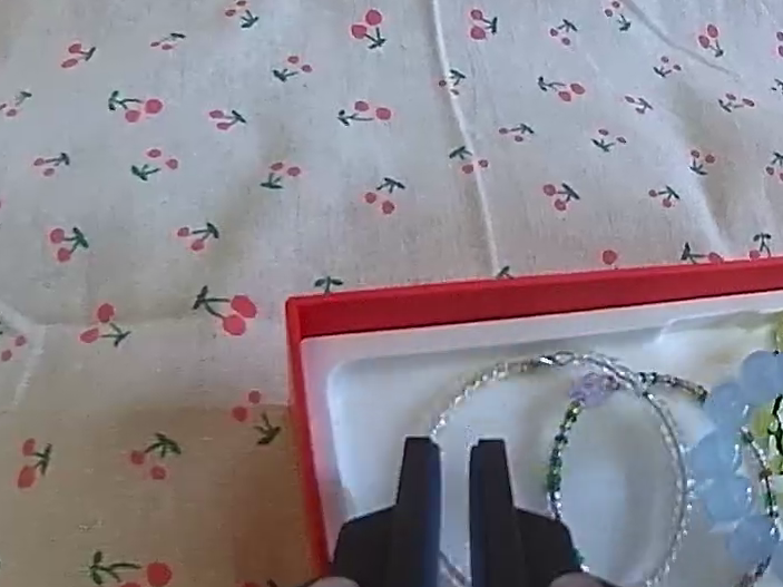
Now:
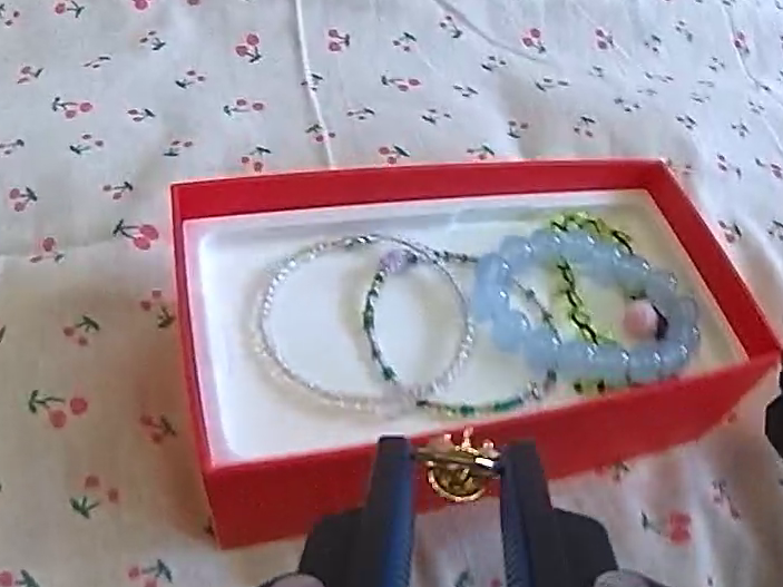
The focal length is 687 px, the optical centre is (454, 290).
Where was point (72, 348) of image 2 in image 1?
[144, 482]
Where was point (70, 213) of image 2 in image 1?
[133, 269]
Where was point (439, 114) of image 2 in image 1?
[612, 137]
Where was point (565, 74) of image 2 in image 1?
[747, 88]
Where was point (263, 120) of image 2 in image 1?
[391, 136]
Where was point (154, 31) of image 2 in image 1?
[244, 1]
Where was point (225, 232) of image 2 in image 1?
[365, 359]
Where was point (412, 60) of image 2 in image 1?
[574, 58]
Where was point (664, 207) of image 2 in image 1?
out of view
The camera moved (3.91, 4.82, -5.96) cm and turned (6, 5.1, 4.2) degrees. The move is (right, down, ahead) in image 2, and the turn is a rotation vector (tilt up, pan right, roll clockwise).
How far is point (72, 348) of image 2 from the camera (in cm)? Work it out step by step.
Same point in image 1: (144, 482)
Lens distortion: too large to triangulate
Estimated depth ≈ 19.4 cm
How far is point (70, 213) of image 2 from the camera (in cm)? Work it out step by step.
Same point in image 1: (133, 269)
Lens distortion: too large to triangulate
Estimated depth ≈ 22.8 cm
